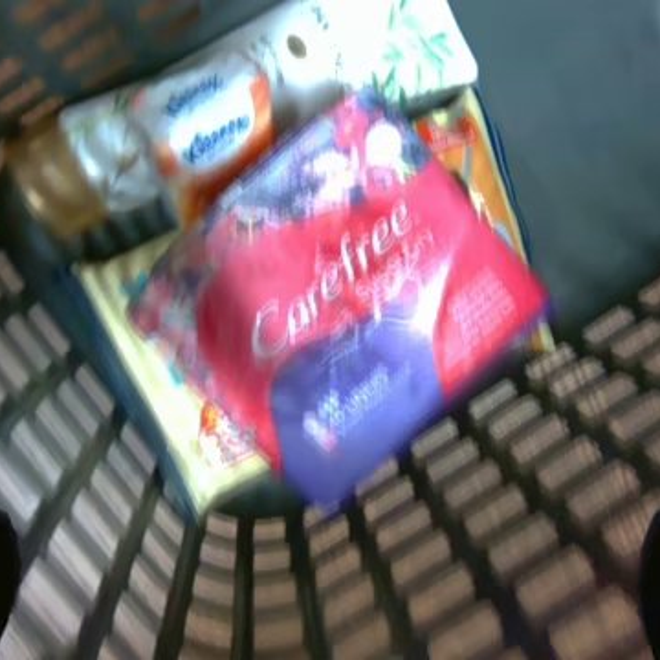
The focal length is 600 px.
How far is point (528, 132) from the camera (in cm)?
31.3
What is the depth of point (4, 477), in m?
0.199
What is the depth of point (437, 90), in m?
0.287
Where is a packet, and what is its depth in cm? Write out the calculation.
Pixel: (329, 305)
Edges: (223, 406), (458, 185)
Apparent span = sqrt((458 - 223)**2 + (406 - 185)**2) = 323 px
Physical span ~ 12.3 cm
Distance = focal length * physical span / apparent span = 600 * 12.3 / 323 = 22.8 cm
